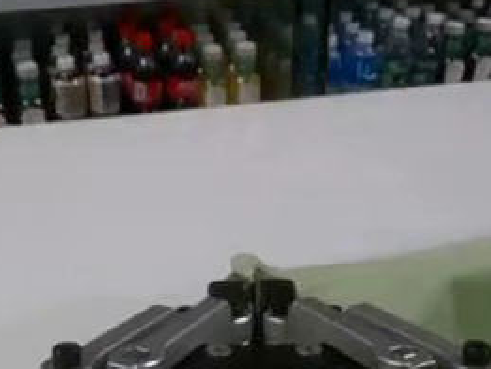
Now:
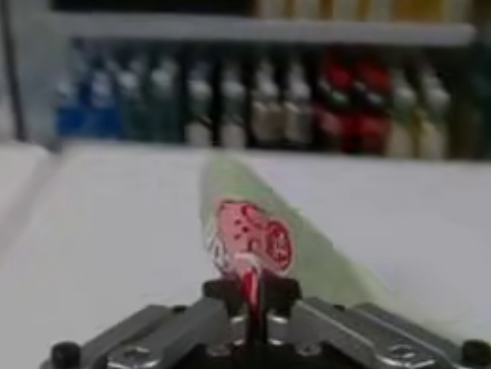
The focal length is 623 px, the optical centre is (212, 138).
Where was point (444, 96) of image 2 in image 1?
[252, 48]
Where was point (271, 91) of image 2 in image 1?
[69, 65]
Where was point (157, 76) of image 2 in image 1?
out of view
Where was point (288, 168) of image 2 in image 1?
[76, 141]
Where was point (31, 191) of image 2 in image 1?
out of view
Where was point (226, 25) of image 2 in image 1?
out of view
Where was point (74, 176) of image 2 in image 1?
out of view
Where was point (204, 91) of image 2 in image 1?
out of view
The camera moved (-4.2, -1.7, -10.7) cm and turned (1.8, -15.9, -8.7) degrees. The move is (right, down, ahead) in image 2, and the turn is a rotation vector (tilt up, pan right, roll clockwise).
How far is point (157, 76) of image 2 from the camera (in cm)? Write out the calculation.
Match in image 1: out of view, so can't triangulate
Depth by eye ~ 131.9 cm
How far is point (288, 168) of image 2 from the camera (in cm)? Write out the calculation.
Match in image 1: (76, 141)
Lens distortion: small
Without the rotation = (76, 141) rotated by (-1.8, 15.9, 8.7) degrees = (250, 153)
Disparity in x = 250 - 288 = -38 px
Pixels from centre = 250 - 212 = 38 px
Depth = (focal length * move right - pixels from centre * move ahead) / disparity = (623 * (-4.2) - 38 * (-10.7)) / (-38) = (-2616.6 - (-406.6)) / (-38) = -2210 / (-38) = 58.2 cm
